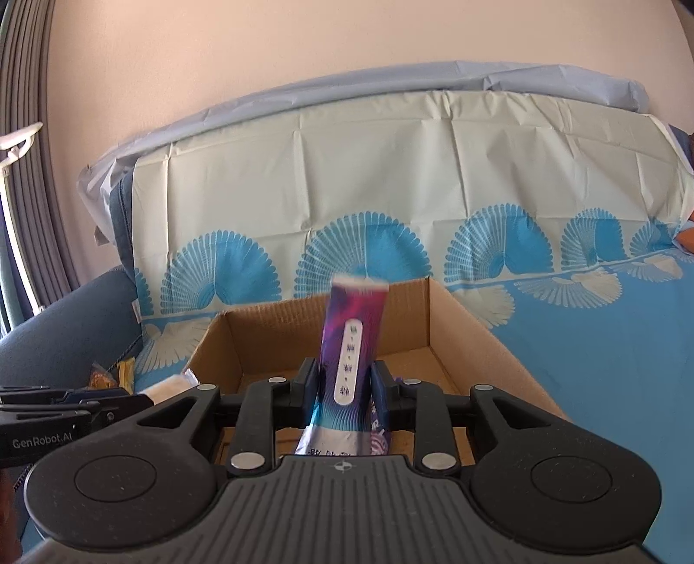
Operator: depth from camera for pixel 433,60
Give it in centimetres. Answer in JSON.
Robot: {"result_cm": 67.9}
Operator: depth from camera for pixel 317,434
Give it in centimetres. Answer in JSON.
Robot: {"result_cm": 12.3}
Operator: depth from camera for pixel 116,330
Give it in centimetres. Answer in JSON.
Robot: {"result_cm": 51.6}
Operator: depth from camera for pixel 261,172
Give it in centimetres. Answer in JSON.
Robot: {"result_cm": 61.3}
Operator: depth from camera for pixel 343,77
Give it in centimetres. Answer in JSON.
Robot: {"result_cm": 64.2}
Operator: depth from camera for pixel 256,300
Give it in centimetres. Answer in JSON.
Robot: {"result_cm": 62.4}
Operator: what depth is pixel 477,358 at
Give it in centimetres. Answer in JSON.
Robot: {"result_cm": 28.2}
